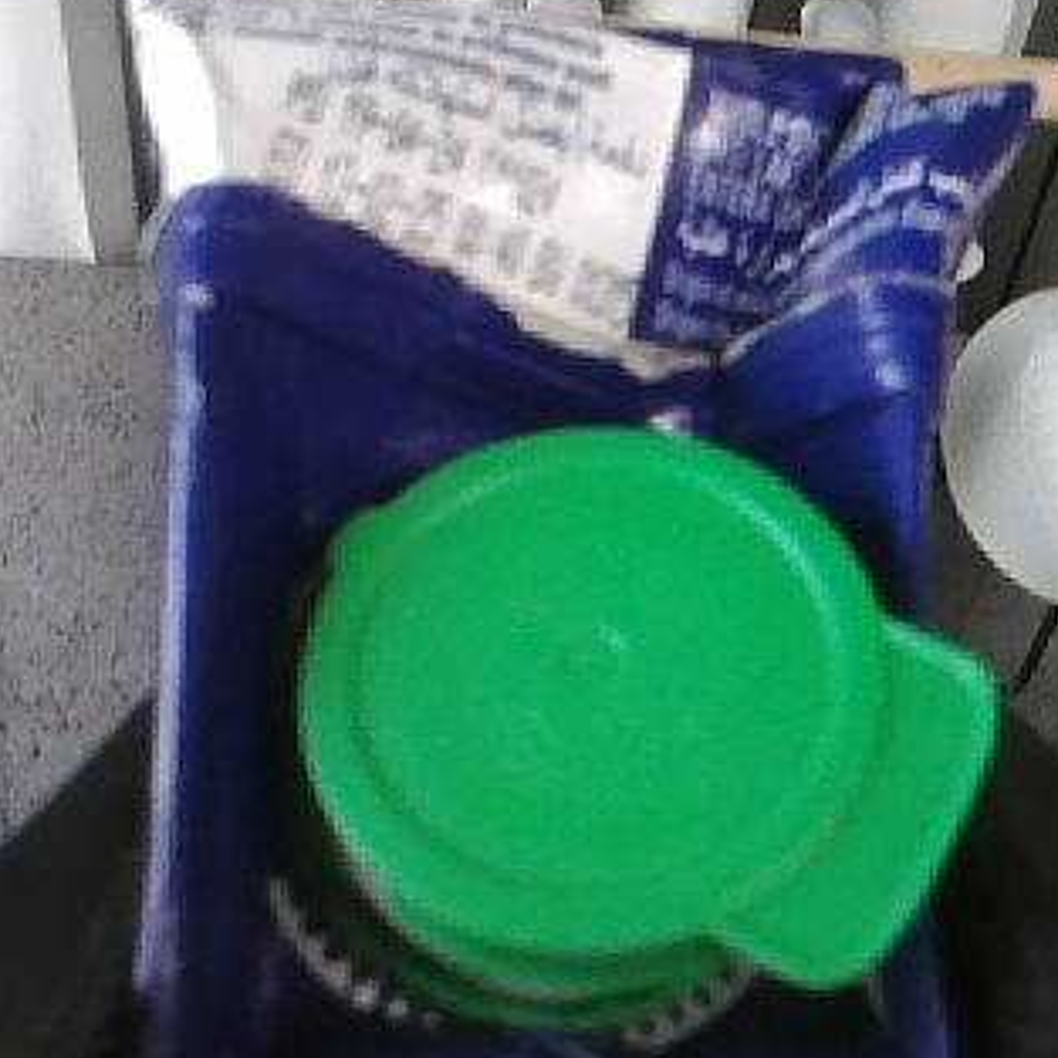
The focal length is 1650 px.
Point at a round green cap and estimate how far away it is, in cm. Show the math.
Location: (627, 738)
Edge pixels: (303, 733), (991, 689)
Size in the image = sqrt((991 - 303)^2 + (733 - 689)^2) = 689 px
True size: about 3.3 cm
Depth = focal length * true size / size in the image = 1650 * 3.3 / 689 = 7.9 cm
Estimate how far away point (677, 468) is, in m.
0.083
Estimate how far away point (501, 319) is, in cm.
9.1
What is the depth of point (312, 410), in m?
0.085
